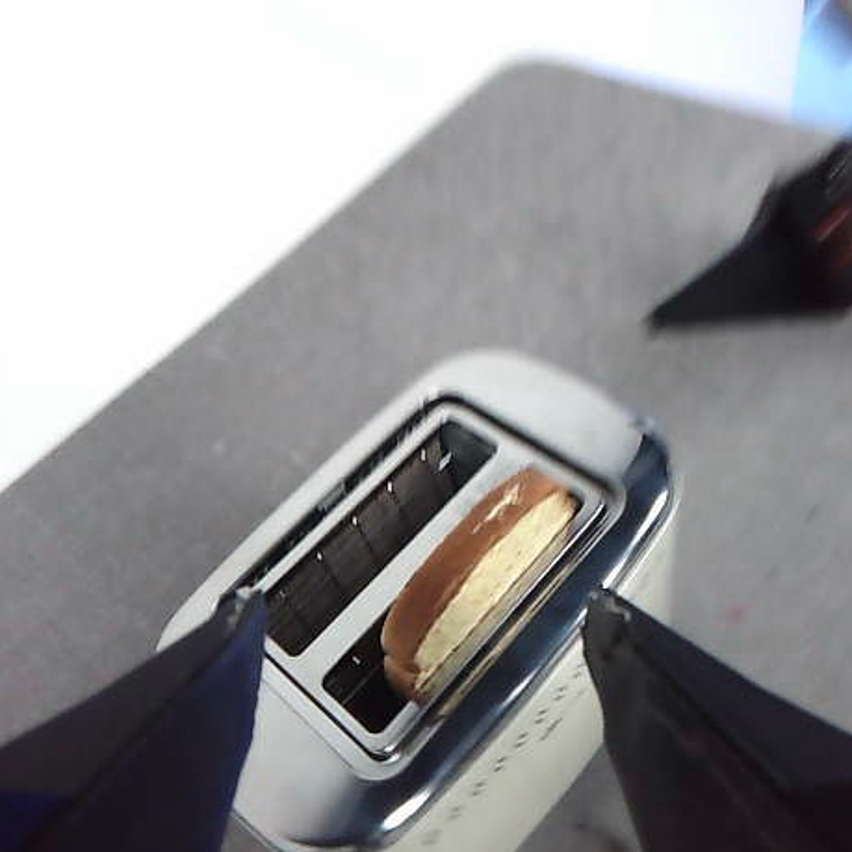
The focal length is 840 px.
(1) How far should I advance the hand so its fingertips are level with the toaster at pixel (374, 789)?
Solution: Approximately 16 cm.
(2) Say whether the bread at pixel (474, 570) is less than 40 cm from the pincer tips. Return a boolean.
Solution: True
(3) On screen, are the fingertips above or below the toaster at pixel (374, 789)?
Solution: In the photo, the fingertips are above the toaster at pixel (374, 789).
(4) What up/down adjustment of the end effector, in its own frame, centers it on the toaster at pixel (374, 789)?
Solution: The gripper should go 17 cm down.
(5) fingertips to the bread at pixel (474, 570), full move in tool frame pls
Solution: You'd move 2 cm right, 9 cm down and 19 cm forward.
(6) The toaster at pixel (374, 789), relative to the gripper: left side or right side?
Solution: My answer: left.
